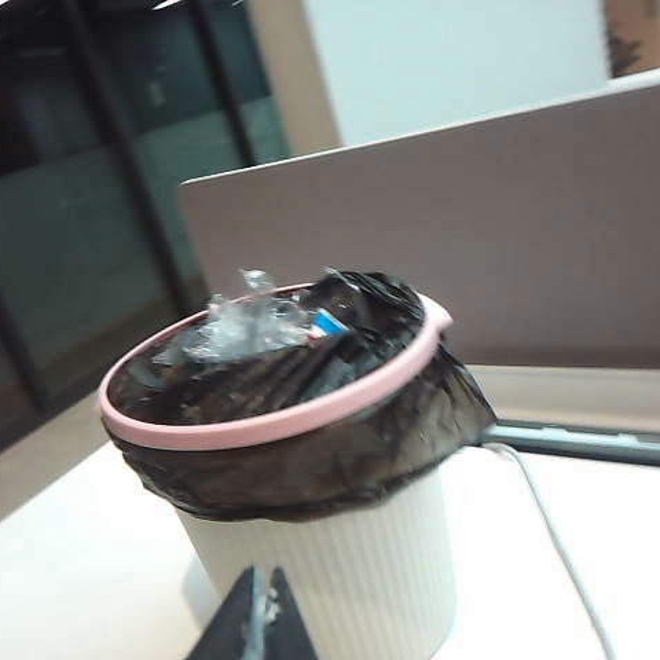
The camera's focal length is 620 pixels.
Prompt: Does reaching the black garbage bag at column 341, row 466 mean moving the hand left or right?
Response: For the black garbage bag at column 341, row 466, it's right.

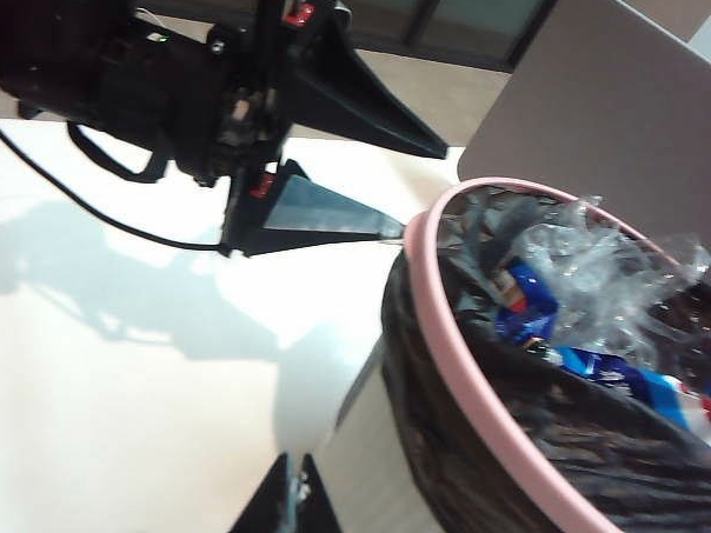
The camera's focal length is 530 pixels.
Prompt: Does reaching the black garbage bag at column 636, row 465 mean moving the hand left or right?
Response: For the black garbage bag at column 636, row 465, it's right.

